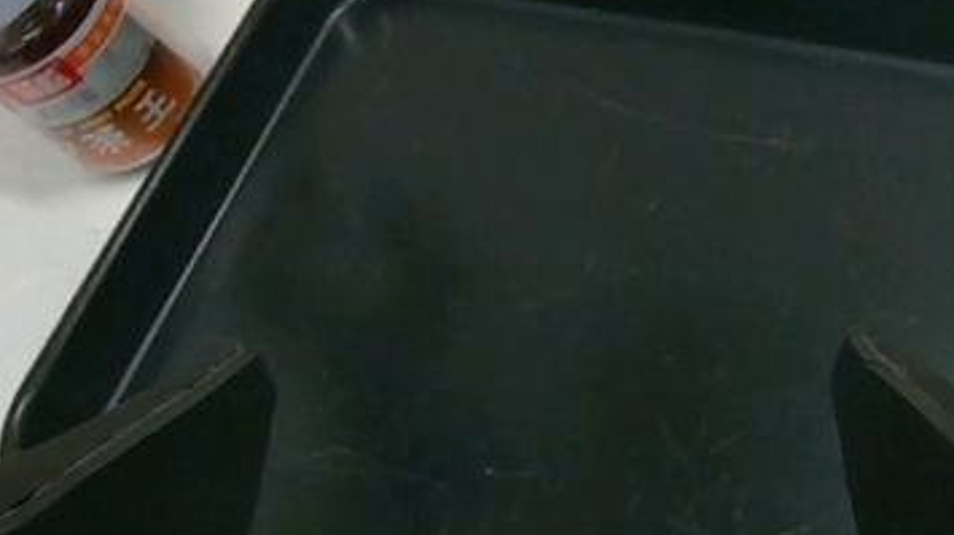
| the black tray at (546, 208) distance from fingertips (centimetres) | 19.0 |
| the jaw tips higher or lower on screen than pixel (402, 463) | higher |
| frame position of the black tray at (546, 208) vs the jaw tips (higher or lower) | higher |
